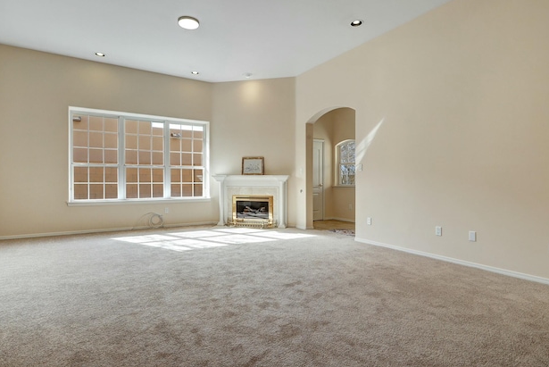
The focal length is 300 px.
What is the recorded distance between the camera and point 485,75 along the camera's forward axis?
11.3ft

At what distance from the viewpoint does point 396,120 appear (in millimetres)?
4462

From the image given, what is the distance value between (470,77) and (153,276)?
424cm

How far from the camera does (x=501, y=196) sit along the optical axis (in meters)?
3.32

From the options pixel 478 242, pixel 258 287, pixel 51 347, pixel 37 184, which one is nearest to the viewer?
pixel 51 347

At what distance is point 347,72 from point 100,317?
498 centimetres

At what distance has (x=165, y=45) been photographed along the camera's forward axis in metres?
5.12

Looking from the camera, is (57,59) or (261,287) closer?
(261,287)

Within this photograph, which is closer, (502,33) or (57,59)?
(502,33)

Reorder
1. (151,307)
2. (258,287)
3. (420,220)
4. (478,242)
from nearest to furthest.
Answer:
1. (151,307)
2. (258,287)
3. (478,242)
4. (420,220)

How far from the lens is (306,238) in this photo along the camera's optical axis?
5.32m

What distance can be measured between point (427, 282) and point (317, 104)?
4.01 m

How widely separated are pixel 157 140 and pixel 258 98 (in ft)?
8.00

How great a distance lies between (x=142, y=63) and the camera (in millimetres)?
5976

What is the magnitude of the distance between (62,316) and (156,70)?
5.43 m

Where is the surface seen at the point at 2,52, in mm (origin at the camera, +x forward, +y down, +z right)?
(5132, -2223, -4612)

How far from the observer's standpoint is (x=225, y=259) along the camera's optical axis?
384cm

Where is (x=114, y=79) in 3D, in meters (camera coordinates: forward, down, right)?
(6.06, -2.07, -3.20)

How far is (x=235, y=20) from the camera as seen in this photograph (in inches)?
169

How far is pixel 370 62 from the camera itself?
4900 millimetres

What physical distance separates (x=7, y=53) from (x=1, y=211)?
2691 millimetres

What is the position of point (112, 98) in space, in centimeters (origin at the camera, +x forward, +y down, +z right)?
(604, -169, -324)

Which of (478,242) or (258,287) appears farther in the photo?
(478,242)
